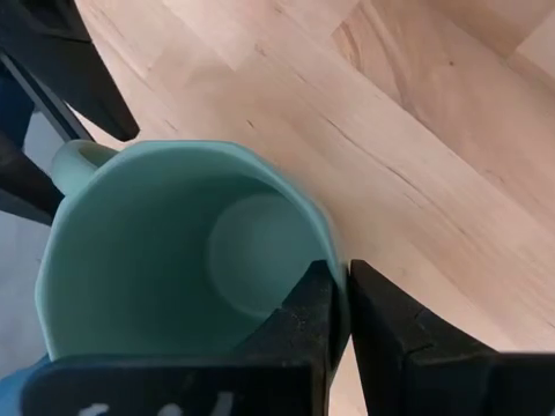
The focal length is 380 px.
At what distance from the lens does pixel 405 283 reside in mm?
176

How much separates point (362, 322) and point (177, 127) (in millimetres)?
192

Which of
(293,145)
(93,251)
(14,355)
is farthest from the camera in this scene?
(14,355)

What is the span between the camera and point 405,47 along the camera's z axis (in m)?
0.18

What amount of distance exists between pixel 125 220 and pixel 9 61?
28.4 cm

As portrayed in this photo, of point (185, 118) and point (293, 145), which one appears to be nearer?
point (293, 145)

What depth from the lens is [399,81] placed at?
182mm

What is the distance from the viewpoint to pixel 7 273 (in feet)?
5.08

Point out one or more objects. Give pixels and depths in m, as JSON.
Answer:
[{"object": "dark green mug", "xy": [190, 260], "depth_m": 0.148}]

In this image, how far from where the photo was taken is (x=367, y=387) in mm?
84

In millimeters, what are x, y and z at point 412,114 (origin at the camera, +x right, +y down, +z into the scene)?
(66, -46, 179)

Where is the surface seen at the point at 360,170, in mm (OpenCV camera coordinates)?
(42, -19, 189)

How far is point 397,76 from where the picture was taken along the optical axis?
0.18 m

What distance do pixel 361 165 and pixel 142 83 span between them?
0.16 meters

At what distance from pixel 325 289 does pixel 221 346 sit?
7.0 centimetres

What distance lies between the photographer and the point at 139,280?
126mm

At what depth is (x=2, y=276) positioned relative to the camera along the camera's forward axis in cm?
155.8

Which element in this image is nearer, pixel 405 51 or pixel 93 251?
pixel 93 251
